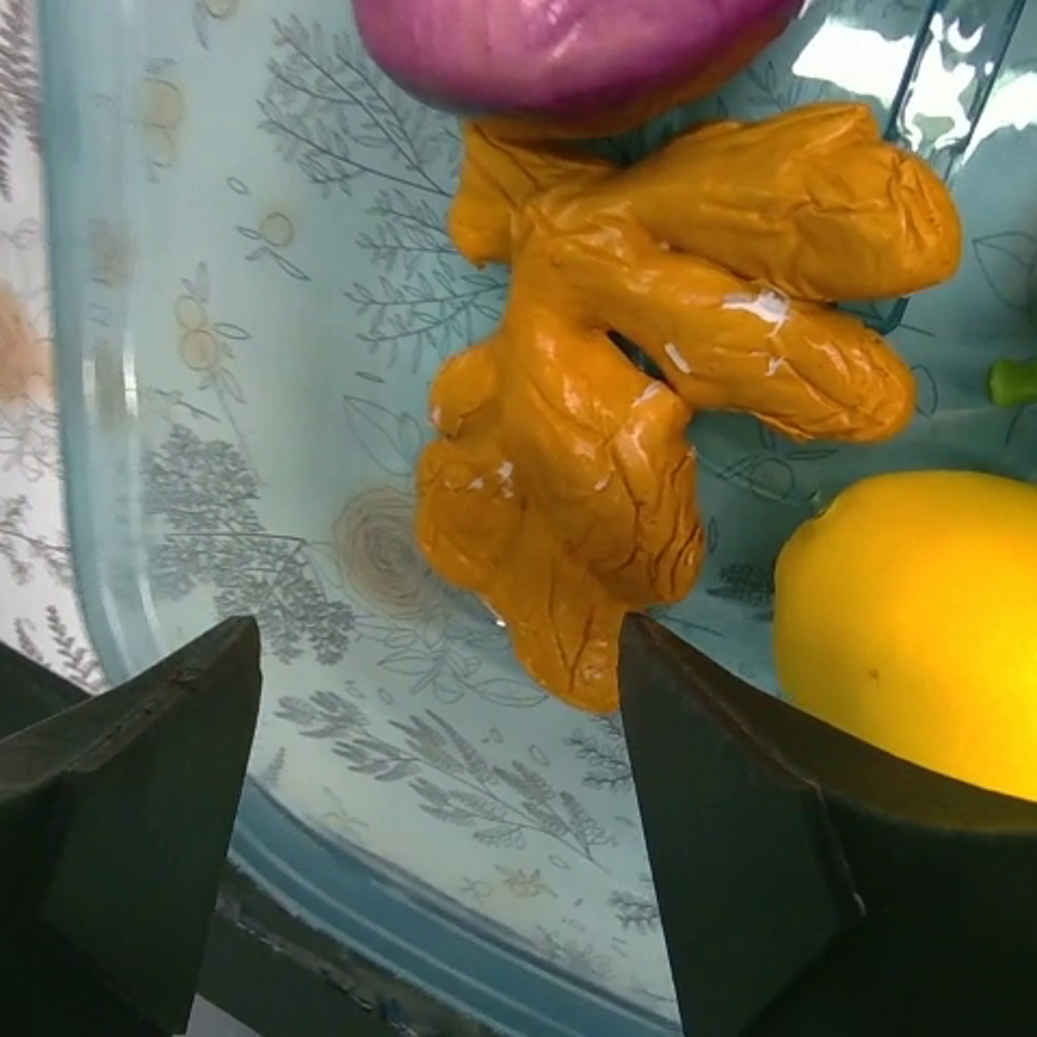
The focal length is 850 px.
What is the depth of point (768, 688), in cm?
20.4
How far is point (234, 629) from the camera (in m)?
0.135
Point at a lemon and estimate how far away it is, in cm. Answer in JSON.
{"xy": [955, 605], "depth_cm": 12.9}
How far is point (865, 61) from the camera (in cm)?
15.3
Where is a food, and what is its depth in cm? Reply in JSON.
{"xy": [711, 249], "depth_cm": 14.9}
